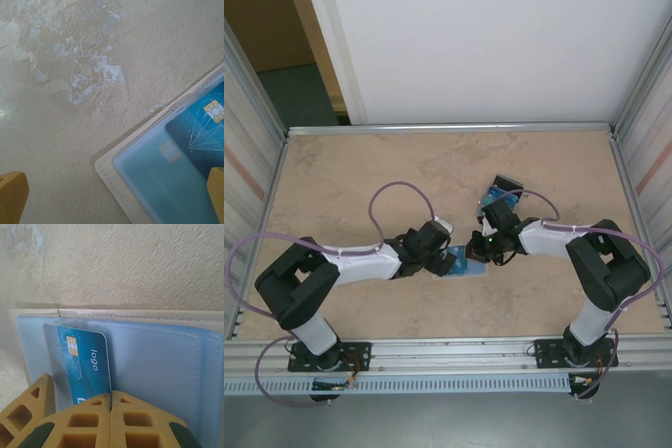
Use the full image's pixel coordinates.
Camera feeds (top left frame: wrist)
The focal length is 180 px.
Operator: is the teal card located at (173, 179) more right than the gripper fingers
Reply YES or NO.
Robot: YES
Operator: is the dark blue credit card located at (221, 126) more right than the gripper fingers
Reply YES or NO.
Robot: YES
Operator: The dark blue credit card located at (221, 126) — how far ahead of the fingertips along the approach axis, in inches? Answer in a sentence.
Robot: Measured along the approach axis, the fingertips are short of the dark blue credit card located at (221, 126) by 0.7 in.
